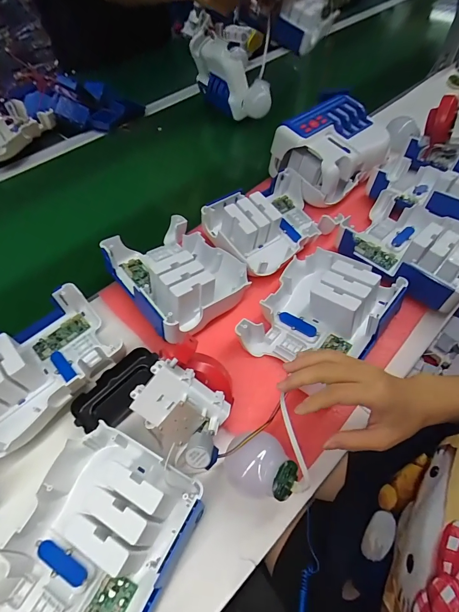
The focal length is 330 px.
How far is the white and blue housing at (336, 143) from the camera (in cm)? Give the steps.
Opposite edges: (270, 176), (352, 97)
Physical size ≈ 19.7 cm
Size in the image = √((352 − 270)² + (176 − 97)²) = 114 px
Depth = focal length × physical size / size in the image = 330 × 19.7 / 114 = 57.0 cm
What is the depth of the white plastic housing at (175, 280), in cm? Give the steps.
Opposite edges: (115, 235), (193, 334)
Physical size ≈ 17.3 cm
Size in the image = √((193 − 115)² + (334 − 235)²) = 126 px
Depth = focal length × physical size / size in the image = 330 × 17.3 / 126 = 45.3 cm
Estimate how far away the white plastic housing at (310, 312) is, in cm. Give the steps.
Opposite edges: (238, 323), (390, 322)
Physical size ≈ 19.0 cm
Size in the image = √((390 − 238)² + (323 − 322)²) = 152 px
Depth = focal length × physical size / size in the image = 330 × 19.0 / 152 = 41.2 cm
